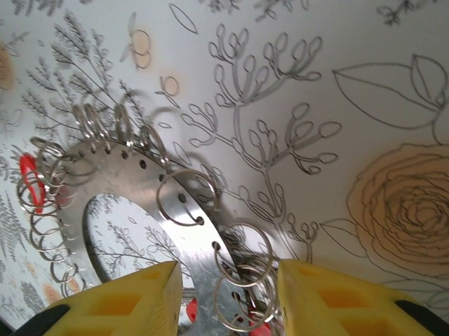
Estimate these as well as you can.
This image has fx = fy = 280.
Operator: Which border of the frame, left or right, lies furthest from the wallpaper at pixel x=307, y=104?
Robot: left
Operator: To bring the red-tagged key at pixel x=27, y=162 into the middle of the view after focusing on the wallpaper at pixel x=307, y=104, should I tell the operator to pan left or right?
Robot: left
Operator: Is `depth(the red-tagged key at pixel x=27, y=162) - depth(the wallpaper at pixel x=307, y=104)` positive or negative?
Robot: positive
